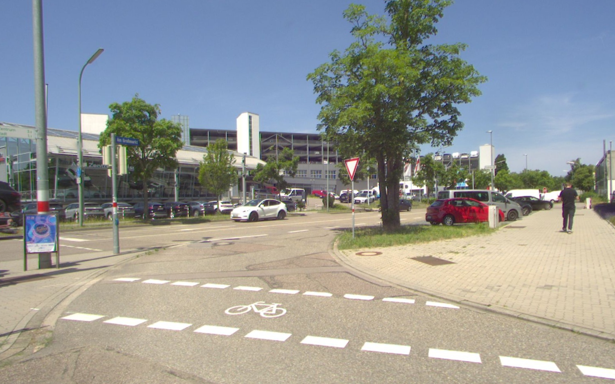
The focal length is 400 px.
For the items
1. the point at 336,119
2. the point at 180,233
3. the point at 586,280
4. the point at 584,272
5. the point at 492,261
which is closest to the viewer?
the point at 586,280

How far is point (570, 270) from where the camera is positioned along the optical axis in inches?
316

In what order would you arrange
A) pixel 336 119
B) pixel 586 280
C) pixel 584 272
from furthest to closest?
1. pixel 336 119
2. pixel 584 272
3. pixel 586 280

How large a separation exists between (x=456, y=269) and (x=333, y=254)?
13.0 ft

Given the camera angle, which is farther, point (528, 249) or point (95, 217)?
point (95, 217)

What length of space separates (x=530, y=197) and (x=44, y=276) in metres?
59.7

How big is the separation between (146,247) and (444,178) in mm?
61629

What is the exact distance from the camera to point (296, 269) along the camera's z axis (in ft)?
30.7

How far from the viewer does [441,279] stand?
7888mm

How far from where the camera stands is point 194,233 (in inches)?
783

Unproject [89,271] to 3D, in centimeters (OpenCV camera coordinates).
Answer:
(-495, 174, 935)

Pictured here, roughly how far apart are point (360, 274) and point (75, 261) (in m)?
7.40

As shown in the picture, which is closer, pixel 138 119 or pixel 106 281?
pixel 106 281

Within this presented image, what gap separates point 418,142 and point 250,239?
7.44 meters

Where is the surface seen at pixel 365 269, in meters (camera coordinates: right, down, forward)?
(1.37, 1.74, 9.25)

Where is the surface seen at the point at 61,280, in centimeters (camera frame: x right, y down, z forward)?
(-490, 170, 820)

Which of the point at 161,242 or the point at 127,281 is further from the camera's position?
the point at 161,242

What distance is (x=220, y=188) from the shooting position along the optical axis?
36.4 m

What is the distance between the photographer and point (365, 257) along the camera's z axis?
11.0 metres

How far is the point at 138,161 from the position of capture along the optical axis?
85.7 feet

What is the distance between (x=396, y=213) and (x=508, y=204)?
35.7ft

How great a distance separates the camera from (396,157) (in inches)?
658

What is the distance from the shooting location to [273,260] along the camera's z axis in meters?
10.7
